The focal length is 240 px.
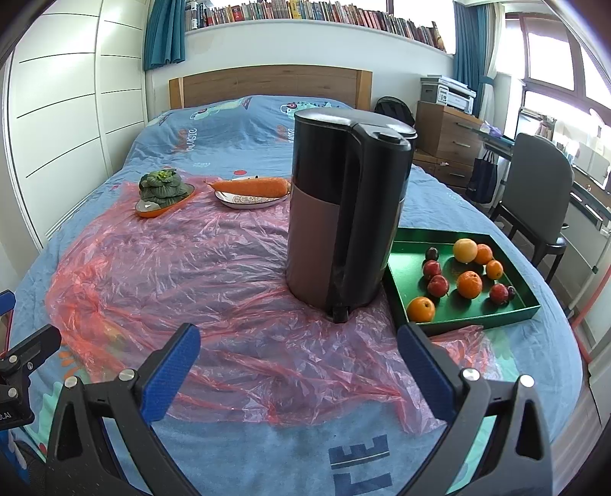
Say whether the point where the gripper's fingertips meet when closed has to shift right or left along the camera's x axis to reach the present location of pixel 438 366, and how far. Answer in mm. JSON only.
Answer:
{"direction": "right", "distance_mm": 51}

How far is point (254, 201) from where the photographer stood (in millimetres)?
506

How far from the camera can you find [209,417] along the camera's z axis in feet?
0.60

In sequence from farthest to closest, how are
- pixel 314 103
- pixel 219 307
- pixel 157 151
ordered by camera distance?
pixel 314 103
pixel 157 151
pixel 219 307

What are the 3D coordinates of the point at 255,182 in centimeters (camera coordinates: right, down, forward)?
(-10.1, -17.0, 51.9)

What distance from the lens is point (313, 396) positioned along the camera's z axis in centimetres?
20.4

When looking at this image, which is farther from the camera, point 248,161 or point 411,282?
point 248,161

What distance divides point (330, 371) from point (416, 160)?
170.6 cm

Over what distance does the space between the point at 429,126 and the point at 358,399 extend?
193.2cm

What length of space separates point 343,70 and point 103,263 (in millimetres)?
1851

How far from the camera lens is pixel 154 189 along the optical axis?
481 millimetres

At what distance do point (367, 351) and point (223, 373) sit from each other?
6.25 inches

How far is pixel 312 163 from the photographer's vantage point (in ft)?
0.68

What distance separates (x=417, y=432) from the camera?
0.537 feet

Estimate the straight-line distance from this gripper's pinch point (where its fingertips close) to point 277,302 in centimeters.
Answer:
18.0

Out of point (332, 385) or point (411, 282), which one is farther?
point (411, 282)

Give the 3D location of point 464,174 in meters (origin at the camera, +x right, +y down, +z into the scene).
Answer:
(1.353, -0.660, 1.490)

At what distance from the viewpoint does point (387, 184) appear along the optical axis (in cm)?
13.7

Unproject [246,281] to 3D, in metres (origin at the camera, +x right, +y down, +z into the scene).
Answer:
(-0.076, 0.037, 0.332)

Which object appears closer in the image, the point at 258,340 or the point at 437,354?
the point at 437,354

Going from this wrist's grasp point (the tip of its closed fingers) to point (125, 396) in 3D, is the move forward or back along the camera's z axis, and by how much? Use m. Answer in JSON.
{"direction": "back", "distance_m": 0.079}

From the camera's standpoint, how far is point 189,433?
16.5cm

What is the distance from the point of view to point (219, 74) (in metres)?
1.29

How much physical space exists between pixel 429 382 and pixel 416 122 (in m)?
2.13

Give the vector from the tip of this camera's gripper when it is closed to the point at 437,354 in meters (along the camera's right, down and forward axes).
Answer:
(0.054, 0.003, -0.054)

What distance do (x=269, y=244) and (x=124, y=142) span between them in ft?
5.38

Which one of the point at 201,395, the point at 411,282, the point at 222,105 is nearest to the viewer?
the point at 201,395
